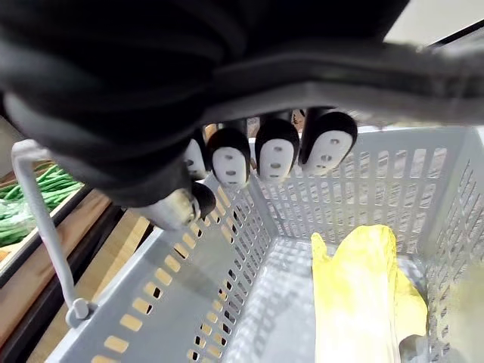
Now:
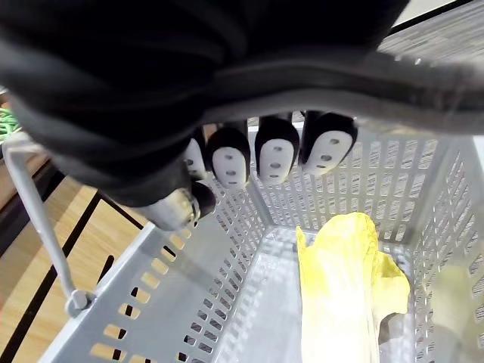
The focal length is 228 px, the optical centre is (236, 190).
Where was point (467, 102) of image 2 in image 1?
on the gripper
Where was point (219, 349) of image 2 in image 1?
out of view
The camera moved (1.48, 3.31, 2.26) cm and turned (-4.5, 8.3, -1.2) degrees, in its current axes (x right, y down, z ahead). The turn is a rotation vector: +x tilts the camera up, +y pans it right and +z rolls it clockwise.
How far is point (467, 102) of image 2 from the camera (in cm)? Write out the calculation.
Same point in image 1: it moves with the camera, so can't triangulate
Estimated depth ≈ 5.6 cm
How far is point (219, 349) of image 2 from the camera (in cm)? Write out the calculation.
Same point in image 1: out of view, so can't triangulate
Estimated depth ≈ 27.6 cm
